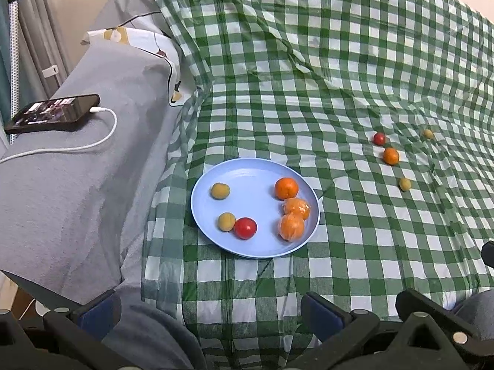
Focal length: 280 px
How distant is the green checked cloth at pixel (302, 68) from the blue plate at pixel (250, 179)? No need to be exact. About 38 centimeters.
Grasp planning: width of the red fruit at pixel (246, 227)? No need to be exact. About 3 centimeters.
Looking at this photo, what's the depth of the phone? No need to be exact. About 32 centimeters.
